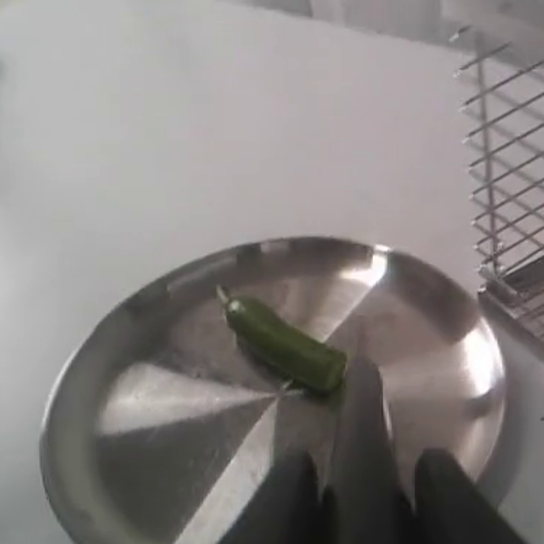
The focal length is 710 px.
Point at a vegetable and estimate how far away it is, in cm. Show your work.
Location: (279, 341)
Endpoints: (263, 361), (287, 323)
Apparent size = sqrt((287 - 263)^2 + (361 - 323)^2) = 45 px
Physical size: about 2.8 cm
Distance from the camera = focal length * physical size / apparent size = 710 * 2.8 / 45 = 44.2 cm
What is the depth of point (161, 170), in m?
0.630
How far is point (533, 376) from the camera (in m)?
0.413
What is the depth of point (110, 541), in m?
0.344
